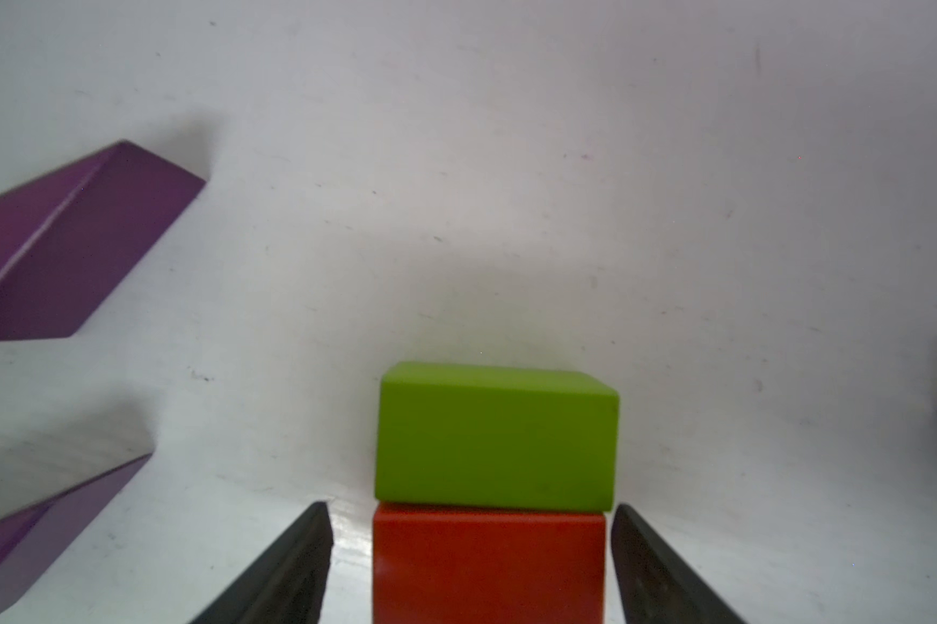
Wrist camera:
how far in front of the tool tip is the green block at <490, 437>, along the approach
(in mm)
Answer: 6
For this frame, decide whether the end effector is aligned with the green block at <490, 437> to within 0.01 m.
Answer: No.
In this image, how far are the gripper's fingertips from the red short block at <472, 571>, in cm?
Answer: 1.2
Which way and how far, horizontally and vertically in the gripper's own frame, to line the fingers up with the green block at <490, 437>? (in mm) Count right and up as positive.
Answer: (7, 23)
